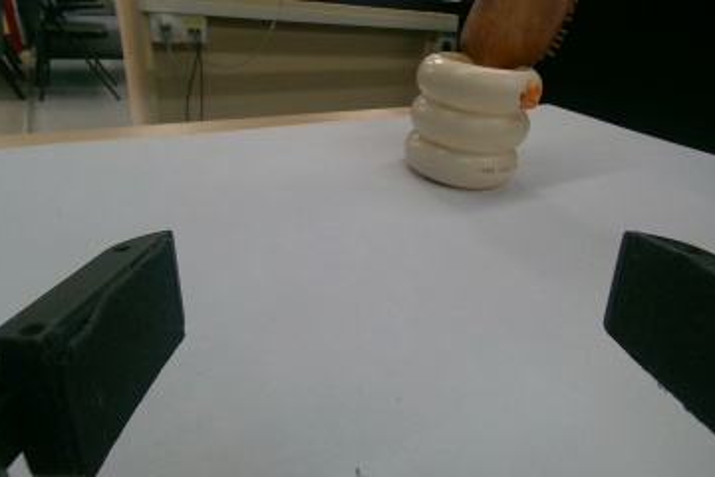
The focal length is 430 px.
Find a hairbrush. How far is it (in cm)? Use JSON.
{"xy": [513, 32], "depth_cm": 34.1}
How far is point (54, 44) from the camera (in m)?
2.95
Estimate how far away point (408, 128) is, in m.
0.53
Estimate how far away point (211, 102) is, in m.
1.57
